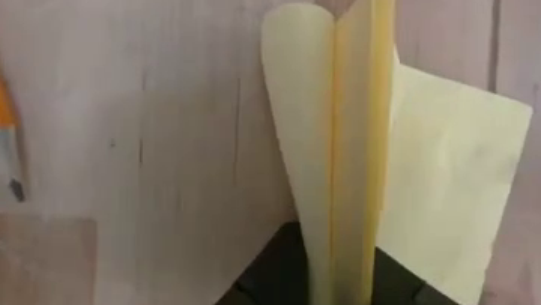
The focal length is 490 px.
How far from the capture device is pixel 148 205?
9.9 centimetres

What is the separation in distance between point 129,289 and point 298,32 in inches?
2.46

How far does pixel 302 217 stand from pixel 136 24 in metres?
0.051

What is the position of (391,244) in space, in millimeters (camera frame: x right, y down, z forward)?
(27, 20, 107)

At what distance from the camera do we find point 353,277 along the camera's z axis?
0.080m

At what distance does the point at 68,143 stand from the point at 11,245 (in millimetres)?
23

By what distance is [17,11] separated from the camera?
94 mm

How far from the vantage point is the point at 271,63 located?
0.330 ft

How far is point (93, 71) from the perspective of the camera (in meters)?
0.096

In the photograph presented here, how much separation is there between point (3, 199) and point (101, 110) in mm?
25

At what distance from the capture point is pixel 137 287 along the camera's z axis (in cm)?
9.9

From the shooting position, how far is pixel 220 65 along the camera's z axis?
0.100 metres

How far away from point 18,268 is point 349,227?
0.213 ft

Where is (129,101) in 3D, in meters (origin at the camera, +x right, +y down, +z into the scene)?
(-0.028, -0.010, 0.098)

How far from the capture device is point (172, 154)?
9.9cm

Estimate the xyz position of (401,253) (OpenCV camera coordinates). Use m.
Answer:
(0.029, 0.022, 0.107)

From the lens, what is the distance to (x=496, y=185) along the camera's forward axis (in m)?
0.111

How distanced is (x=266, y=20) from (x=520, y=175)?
6.8 centimetres
